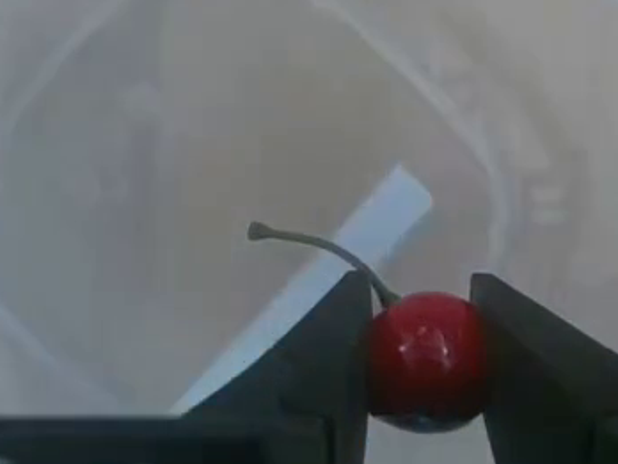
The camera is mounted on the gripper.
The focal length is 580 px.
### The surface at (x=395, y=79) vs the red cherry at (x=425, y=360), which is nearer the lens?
The red cherry at (x=425, y=360) is closer to the camera.

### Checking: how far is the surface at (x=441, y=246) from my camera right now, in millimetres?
Roughly 131 millimetres from the viewpoint.

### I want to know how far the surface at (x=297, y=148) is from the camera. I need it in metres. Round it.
0.13 metres.

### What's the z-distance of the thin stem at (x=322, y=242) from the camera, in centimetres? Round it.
The thin stem at (x=322, y=242) sits about 13 centimetres away.

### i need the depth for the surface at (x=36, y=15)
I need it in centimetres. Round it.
Its depth is about 13 centimetres.

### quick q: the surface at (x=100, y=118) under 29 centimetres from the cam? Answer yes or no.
Yes

